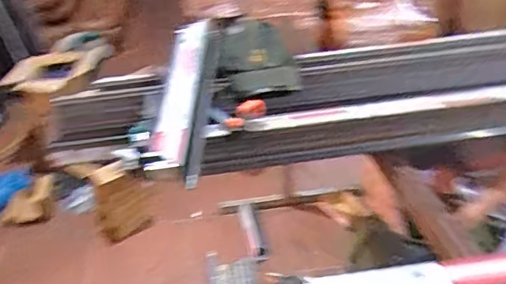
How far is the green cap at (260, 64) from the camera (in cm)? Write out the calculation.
Endpoints: (217, 68), (299, 68)
True span ≈ 18.0 cm
Apparent span = 299 − 217 = 82 px
Focal length ≈ 500 px
Depth = focal length × true span ÷ apparent span = 500 × 18.0 ÷ 82 = 109.8 cm
